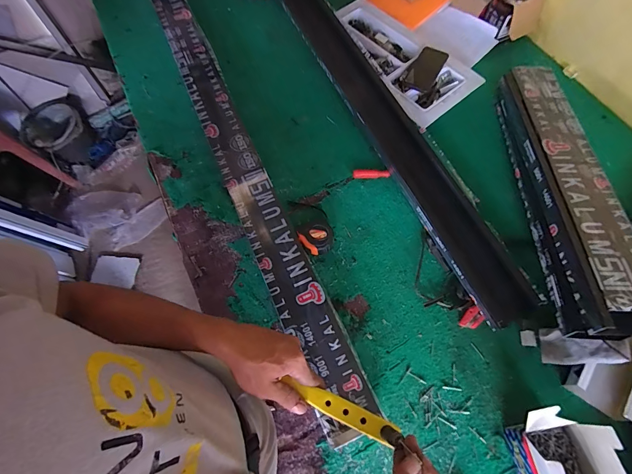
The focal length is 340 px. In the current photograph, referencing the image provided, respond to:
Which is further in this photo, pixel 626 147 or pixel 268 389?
pixel 626 147

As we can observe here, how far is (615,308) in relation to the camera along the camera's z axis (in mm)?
564

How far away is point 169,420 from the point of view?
27.2cm

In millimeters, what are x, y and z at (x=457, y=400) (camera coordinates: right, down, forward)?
(274, 316, 653)

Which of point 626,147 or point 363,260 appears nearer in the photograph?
point 363,260

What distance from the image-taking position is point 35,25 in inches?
47.84

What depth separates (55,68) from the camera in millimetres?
1448

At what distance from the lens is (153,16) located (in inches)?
38.76

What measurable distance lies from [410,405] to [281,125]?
736 mm

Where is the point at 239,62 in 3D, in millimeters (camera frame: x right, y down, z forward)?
(-236, -535, 1035)

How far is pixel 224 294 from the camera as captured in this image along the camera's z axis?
740 millimetres

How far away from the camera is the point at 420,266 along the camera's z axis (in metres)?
0.759

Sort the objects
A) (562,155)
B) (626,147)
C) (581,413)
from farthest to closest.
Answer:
1. (626,147)
2. (562,155)
3. (581,413)

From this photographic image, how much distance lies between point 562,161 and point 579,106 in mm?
378

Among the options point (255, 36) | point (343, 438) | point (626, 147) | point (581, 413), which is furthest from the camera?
point (255, 36)

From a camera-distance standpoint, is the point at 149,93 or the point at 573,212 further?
the point at 149,93

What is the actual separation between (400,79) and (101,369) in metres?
0.976

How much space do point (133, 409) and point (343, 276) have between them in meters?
0.555

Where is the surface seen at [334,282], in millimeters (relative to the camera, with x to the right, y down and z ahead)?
(40, 101, 750)

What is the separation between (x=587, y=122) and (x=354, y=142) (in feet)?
2.145

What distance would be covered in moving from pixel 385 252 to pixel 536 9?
2.771 feet

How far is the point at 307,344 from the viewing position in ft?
2.091

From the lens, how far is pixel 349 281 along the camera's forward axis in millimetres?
752
